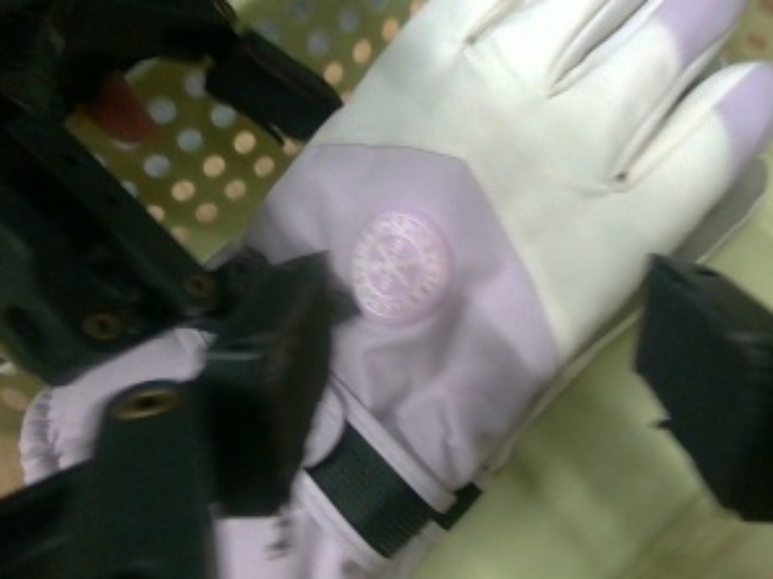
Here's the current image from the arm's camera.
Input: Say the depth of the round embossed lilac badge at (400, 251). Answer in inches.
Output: Maybe 5.5 inches.
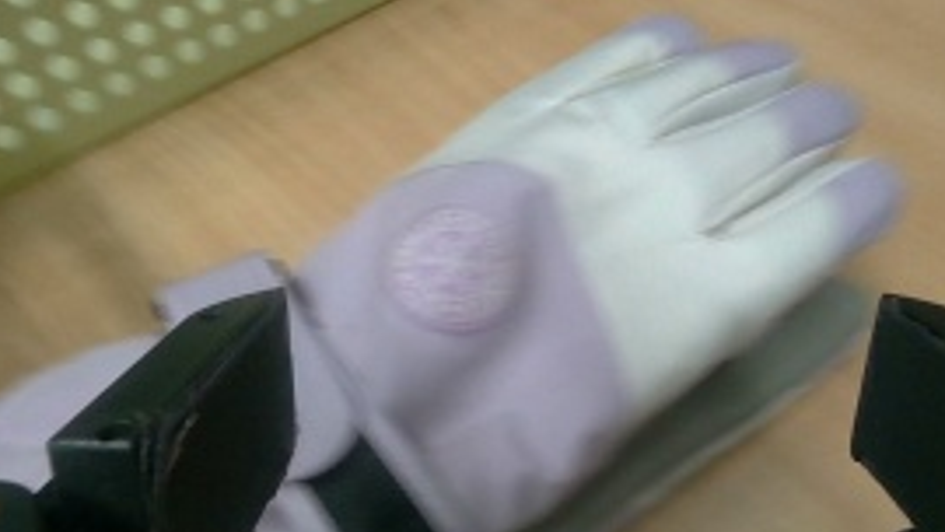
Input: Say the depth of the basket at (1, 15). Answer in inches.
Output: Maybe 9.7 inches.
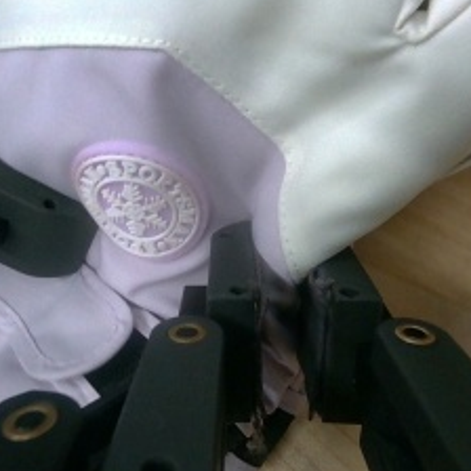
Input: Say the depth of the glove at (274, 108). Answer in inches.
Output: Maybe 3.0 inches.
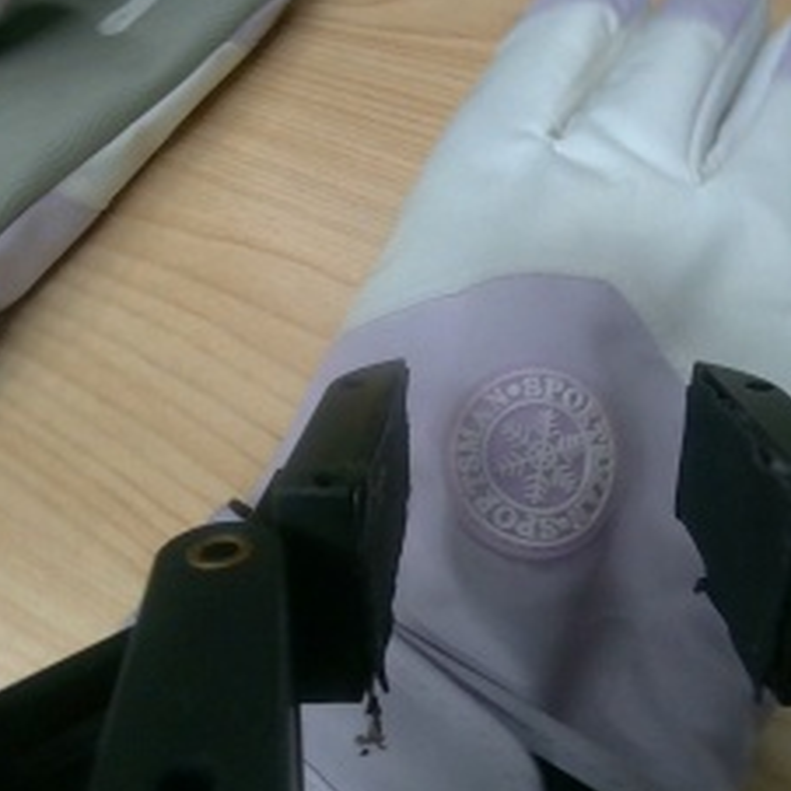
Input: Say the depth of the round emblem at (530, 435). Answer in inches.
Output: Maybe 5.5 inches.
